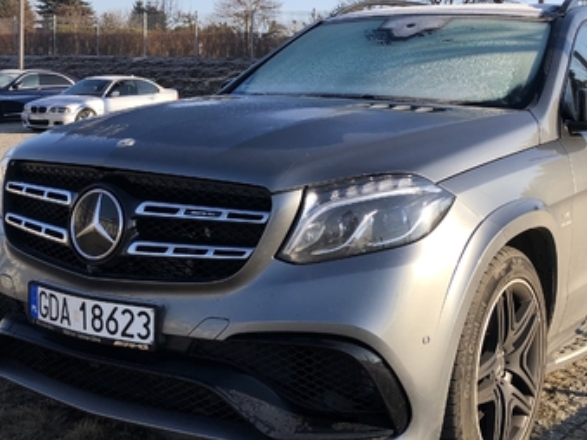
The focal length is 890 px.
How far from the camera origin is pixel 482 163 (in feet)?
10.00

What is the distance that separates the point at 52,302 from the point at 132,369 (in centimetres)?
41

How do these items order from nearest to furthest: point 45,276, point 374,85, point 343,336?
point 343,336
point 45,276
point 374,85

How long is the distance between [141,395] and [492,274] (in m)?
1.21

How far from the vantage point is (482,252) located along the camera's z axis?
112 inches

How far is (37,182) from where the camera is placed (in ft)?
10.8

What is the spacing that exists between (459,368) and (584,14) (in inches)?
86.8

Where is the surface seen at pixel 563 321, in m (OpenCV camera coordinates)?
(1.11, 0.42, 3.62)

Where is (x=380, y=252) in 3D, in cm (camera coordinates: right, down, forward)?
(26, 10, 267)

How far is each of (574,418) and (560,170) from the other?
3.85 feet

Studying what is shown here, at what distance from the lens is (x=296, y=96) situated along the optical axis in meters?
4.05

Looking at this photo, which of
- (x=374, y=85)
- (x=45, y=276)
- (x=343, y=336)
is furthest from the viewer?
(x=374, y=85)

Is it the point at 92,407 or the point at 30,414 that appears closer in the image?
the point at 92,407

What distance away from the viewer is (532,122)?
3443 mm

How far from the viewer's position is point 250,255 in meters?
2.69

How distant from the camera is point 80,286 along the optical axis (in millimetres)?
2970

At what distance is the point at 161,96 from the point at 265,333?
64.1 feet

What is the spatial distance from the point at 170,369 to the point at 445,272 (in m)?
0.89

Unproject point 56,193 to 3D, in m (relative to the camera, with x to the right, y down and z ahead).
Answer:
(-0.82, -0.09, 3.16)

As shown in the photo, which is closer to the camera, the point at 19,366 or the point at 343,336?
the point at 343,336

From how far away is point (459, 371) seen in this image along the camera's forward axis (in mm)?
2835

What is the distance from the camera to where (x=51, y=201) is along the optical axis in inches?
125

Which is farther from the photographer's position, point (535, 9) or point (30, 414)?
point (535, 9)
